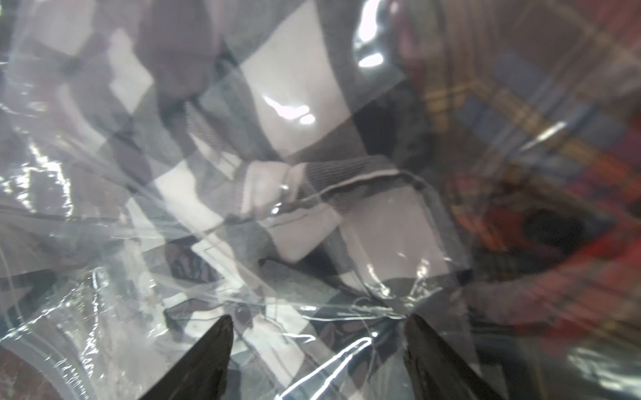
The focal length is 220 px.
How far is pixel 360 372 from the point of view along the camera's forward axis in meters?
0.125

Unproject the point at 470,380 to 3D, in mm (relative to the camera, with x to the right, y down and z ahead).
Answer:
(42, 47, 62)

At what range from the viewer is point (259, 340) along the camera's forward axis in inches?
6.11

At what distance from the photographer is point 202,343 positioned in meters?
0.076

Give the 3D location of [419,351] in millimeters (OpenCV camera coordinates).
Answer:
(38, 52, 83)

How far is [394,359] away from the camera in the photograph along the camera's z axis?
0.385 ft

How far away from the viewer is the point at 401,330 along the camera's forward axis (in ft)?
0.371

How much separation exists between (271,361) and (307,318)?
4.5 cm

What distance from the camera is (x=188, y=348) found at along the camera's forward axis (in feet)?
0.622

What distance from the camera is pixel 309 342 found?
13.6 centimetres

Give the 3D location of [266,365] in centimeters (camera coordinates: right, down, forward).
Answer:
(-3.4, 10.5, 15.3)

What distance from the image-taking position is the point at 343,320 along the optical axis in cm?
12.5

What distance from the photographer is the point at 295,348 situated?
0.464 feet
